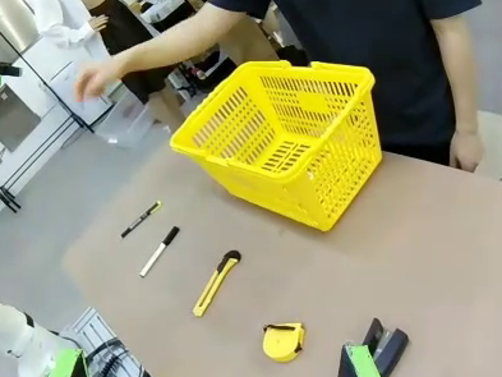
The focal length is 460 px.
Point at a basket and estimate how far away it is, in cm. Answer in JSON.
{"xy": [286, 134], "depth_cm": 101.4}
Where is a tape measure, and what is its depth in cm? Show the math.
Pixel: (282, 341)
Edge pixels: (284, 323), (284, 362)
Span in pixels = 362 - 323 = 39 px
Actual span ≈ 6.0 cm
Distance = focal length * actual span / span in pixels = 460 * 6.0 / 39 = 70.8 cm
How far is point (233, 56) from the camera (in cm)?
236.4
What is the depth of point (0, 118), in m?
4.107
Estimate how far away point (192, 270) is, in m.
0.930
